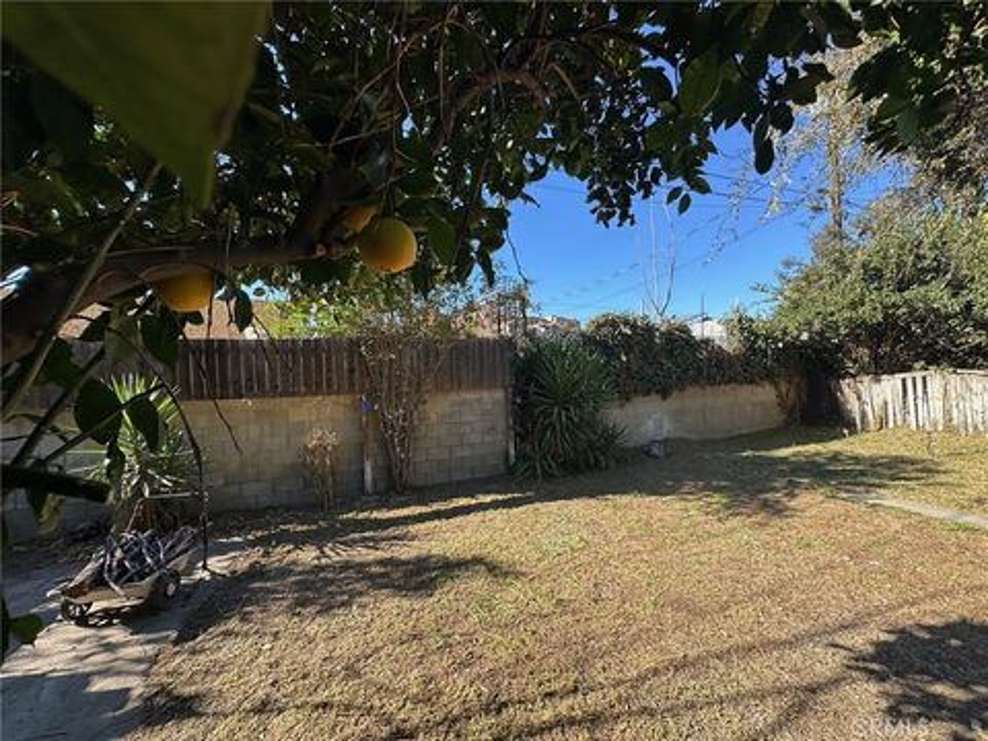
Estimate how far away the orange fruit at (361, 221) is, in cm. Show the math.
Edges: (375, 206), (348, 233)
Real span ≈ 5.5 cm
Span in pixels = √((375 - 348)² + (233 - 206)²) = 38 px
Focal length ≈ 610 px
Depth = focal length × real span / span in pixels = 610 × 5.5 / 38 = 88.3 cm
